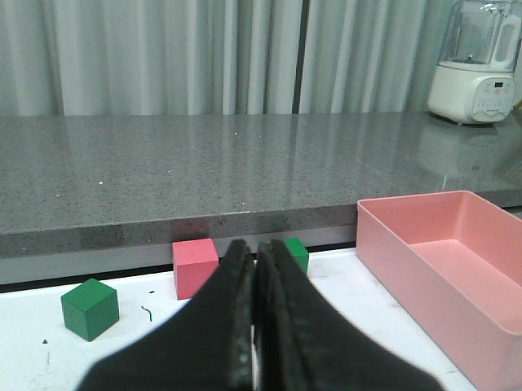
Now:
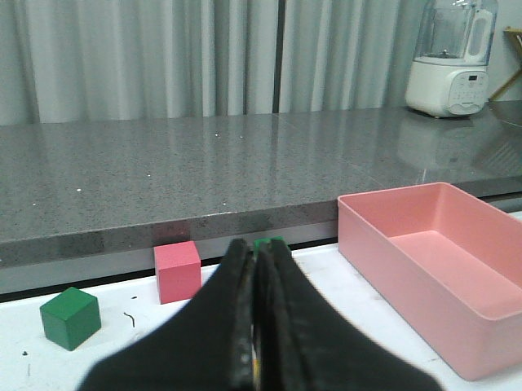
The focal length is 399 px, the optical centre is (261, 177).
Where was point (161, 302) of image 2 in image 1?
[178, 298]
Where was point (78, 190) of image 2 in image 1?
[100, 183]
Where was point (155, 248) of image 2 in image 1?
[174, 244]
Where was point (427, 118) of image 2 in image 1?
[450, 124]
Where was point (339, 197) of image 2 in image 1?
[359, 201]
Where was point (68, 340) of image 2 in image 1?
[87, 331]
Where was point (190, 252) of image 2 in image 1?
[208, 250]
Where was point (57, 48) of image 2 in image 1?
[83, 42]
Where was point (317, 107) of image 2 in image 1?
[337, 109]
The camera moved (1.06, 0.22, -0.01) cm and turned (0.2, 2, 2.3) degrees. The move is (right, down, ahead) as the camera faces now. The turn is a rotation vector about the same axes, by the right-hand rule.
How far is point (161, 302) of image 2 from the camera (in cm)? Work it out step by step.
In image 1: (178, 298)
Lens distortion: small
With the camera's turn undone = (178, 298) rotated by (-0.2, -2, -2.3) degrees = (168, 304)
Disparity in x = 168 - 161 = 7 px, too small to triangulate
Depth ≈ 57.5 cm
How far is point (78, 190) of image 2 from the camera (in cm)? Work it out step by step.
In image 1: (100, 183)
Lens distortion: small
With the camera's turn undone = (100, 183) rotated by (-0.2, -2, -2.3) degrees = (84, 191)
Disparity in x = 84 - 78 = 6 px, too small to triangulate
Depth ≈ 70.3 cm
